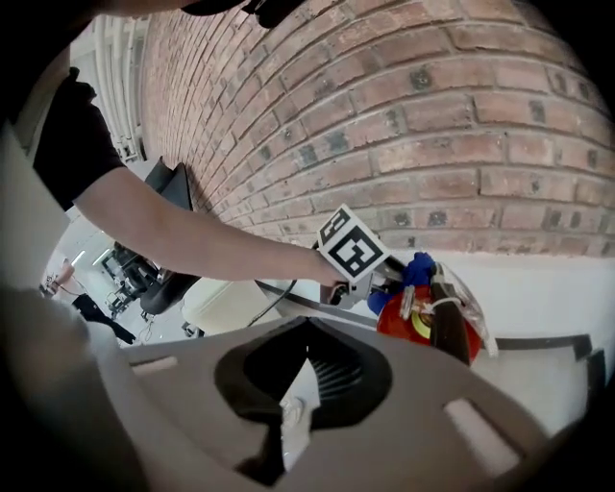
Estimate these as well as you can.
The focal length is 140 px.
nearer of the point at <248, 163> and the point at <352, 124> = the point at <352, 124>
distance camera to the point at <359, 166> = 26.3 cm
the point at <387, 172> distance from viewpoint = 23.9 cm
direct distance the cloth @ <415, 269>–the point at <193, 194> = 140.2 cm
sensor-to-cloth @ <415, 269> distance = 21.1 cm
